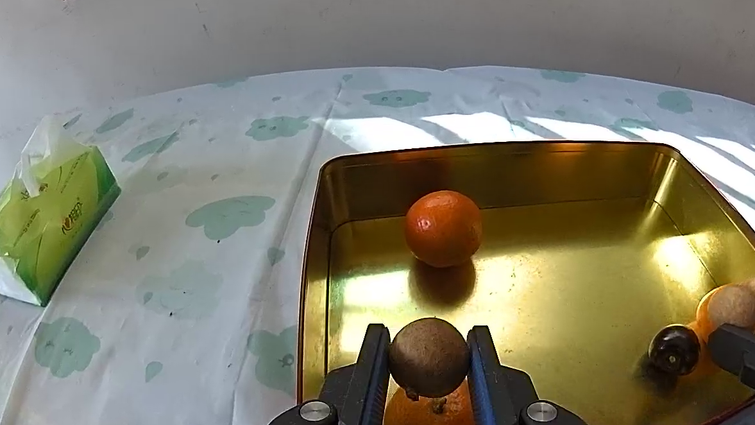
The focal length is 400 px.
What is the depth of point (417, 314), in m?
0.196
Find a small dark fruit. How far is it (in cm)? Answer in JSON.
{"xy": [673, 350], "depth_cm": 15.5}
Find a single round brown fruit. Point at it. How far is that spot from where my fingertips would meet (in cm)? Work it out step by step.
Where the fingertips would meet: pixel (425, 335), depth ≈ 13.1 cm
Single round brown fruit: pixel (428, 356), depth ≈ 10.6 cm
Forward = object depth - fingertip depth = 10.6 - 13.1 = -2.5 cm
Right of the fingertips ≈ 0.1 cm
Down from the fingertips ≈ -0.1 cm
Straight-line distance = sqrt(forward^2 + right^2 + down^2) = sqrt((-2.5)^2 + 0.1^2 + (-0.1)^2) = 2.5 cm
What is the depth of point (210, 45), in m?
0.523
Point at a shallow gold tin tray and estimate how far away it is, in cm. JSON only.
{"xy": [552, 287], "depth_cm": 20.8}
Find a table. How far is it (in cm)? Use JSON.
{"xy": [169, 311], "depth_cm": 19.2}
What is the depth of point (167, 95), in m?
0.431
